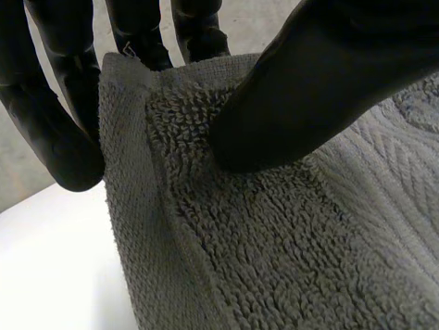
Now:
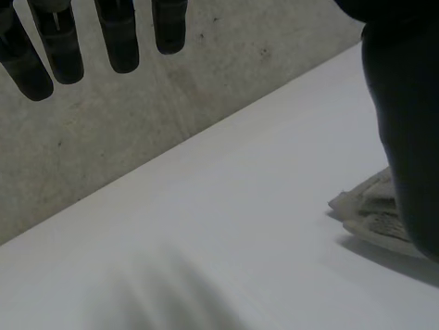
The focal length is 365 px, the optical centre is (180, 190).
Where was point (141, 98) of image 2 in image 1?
[247, 1]
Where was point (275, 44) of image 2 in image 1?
out of view
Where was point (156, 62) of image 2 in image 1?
out of view
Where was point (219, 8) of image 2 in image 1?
out of view
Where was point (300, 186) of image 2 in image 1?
out of view
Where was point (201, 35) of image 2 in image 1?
out of view
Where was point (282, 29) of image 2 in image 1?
out of view
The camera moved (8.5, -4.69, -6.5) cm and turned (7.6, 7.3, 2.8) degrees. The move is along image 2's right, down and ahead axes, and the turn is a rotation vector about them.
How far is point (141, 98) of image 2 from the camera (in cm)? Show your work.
In image 1: (247, 1)
Lens distortion: small
Without the rotation = (247, 1) rotated by (-7.6, -7.3, -2.8) degrees = (190, 59)
Parallax in x = 190 - 141 = 49 px
Pixels from centre = 190 - 180 = 10 px
Depth = (focal length * move right - pixels from centre * move ahead) / parallax = (365 * 8.5 - 10 * (-6.5)) / 49 = (3102.5 - (-65)) / 49 = 3167.5 / 49 = 64.6 cm
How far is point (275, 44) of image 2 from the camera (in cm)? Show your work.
In image 1: out of view, so can't triangulate
Depth by eye ≈ 71.0 cm
